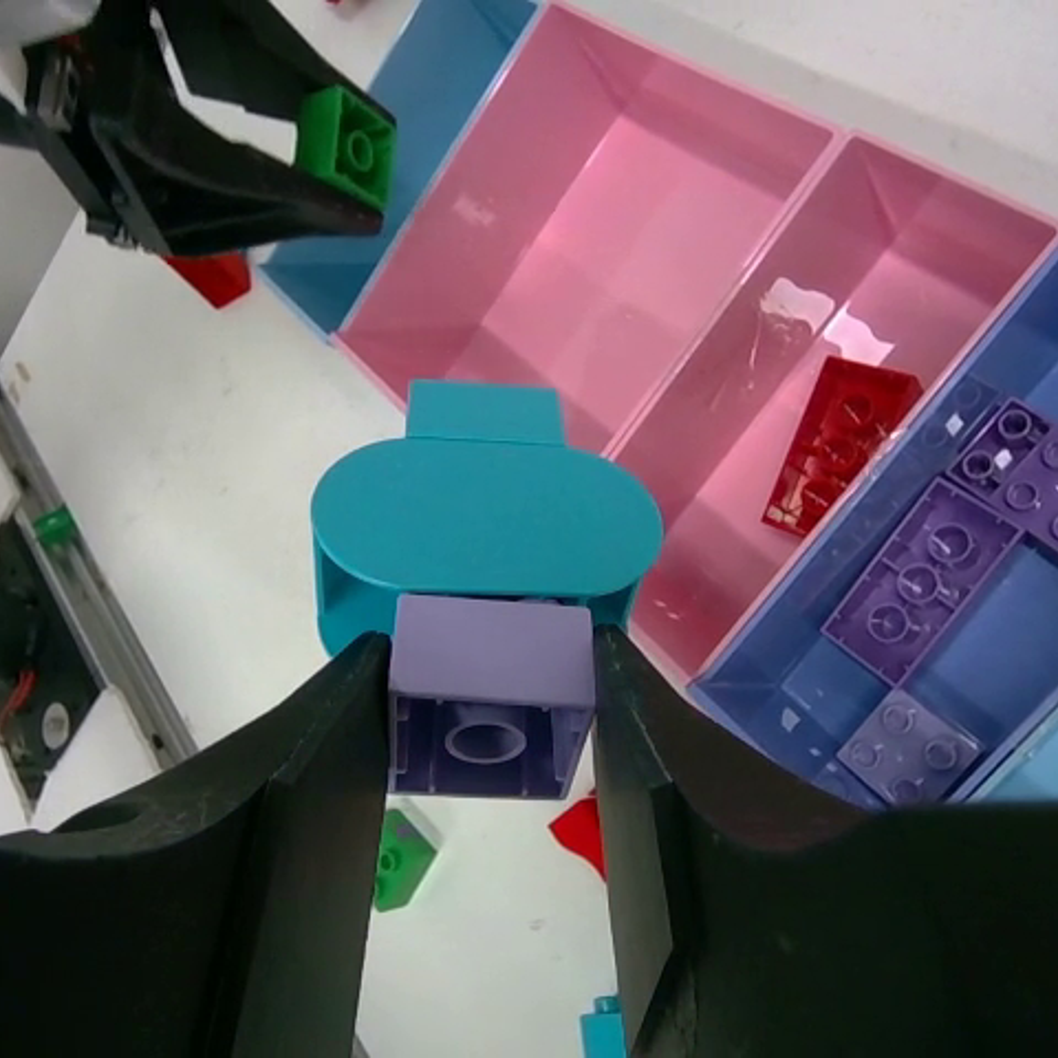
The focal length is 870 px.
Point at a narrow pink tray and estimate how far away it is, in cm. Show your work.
Location: (895, 258)
Endpoints: (664, 547), (960, 179)
Span in the image = sqrt((960 - 664)**2 + (547 - 179)**2) = 472 px
Actual span ~ 16.6 cm
Depth = focal length * actual span / span in the image = 870 * 16.6 / 472 = 30.6 cm
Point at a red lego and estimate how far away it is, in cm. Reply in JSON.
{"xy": [860, 402], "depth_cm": 30.0}
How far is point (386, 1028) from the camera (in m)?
0.40
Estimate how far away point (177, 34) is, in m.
0.28
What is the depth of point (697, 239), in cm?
36.8
